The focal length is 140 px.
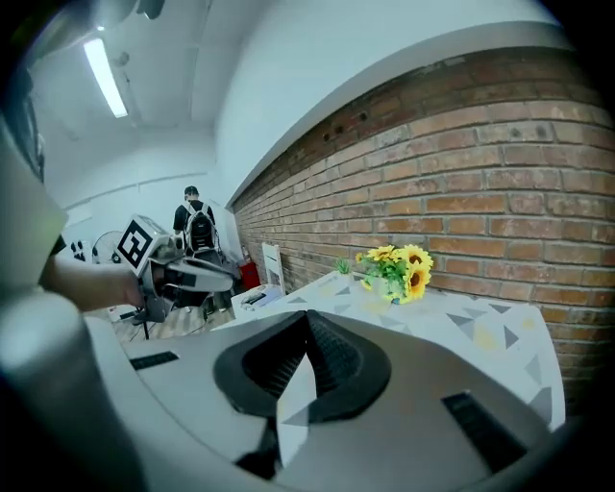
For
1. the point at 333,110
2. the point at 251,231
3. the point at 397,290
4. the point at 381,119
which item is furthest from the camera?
the point at 251,231

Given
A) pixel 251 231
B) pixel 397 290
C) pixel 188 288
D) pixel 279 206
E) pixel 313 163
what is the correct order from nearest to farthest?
pixel 188 288
pixel 397 290
pixel 313 163
pixel 279 206
pixel 251 231

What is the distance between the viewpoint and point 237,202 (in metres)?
2.036

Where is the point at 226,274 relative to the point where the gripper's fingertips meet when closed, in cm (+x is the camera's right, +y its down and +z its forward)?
(-12.1, -0.4, 9.8)

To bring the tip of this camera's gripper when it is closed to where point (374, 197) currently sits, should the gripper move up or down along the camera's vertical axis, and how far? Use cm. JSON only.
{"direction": "up", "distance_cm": 21.6}

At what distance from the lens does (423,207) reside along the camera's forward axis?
368 millimetres

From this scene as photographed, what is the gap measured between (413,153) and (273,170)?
908 mm

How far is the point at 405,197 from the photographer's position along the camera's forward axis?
15.94 inches

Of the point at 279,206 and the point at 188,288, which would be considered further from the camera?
the point at 279,206

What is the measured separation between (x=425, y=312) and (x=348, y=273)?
0.301m

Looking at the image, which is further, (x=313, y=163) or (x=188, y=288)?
(x=313, y=163)

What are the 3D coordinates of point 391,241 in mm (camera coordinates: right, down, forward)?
(294, -3, 478)

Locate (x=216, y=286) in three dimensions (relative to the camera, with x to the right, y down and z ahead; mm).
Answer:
(-138, 66, 192)

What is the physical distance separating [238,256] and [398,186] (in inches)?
100.51

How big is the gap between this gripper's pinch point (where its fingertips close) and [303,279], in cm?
93.1

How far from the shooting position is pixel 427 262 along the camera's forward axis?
32.2 cm

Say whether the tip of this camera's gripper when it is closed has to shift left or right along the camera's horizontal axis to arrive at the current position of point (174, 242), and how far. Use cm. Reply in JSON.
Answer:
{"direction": "left", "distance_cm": 22.0}

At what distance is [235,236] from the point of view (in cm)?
242.4

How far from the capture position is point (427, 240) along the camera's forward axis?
0.380 meters

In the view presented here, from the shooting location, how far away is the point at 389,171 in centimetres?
41.9

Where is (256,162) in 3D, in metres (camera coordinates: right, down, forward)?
(-0.353, -0.533, 0.871)

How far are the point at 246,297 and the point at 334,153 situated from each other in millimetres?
1128

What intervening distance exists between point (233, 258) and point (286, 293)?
1.544 m

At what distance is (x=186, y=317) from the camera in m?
1.547

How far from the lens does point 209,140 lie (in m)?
2.052

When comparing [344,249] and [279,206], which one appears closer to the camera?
[344,249]

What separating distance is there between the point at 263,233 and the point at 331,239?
0.899 meters
